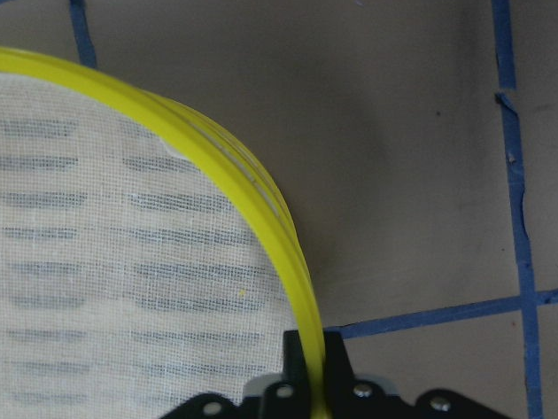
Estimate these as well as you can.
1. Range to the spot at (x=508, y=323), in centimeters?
26.5 cm
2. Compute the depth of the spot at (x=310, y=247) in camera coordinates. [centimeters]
25.8 cm
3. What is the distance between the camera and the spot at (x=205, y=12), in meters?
0.239 m
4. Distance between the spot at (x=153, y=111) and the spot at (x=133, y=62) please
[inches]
5.6 in
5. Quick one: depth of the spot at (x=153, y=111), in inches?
4.8 in
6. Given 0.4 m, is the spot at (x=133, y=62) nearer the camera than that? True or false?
true
